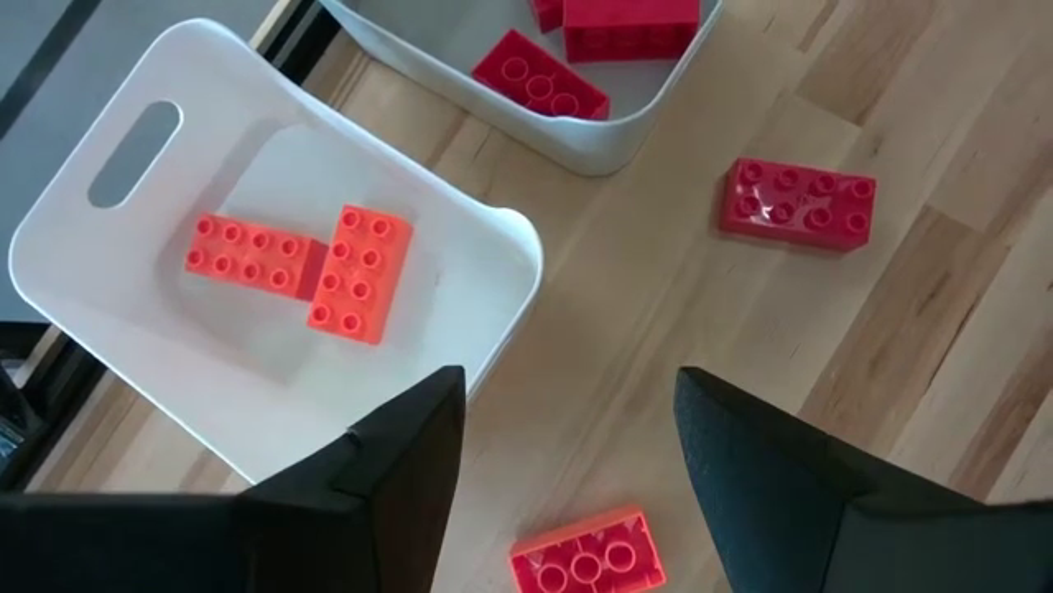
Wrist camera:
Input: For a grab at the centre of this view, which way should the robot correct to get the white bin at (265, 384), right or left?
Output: Left
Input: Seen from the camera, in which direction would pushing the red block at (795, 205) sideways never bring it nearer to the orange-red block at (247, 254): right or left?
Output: Right
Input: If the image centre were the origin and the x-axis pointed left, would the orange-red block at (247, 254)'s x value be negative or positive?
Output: Positive
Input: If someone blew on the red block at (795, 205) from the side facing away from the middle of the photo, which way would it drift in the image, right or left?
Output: Left
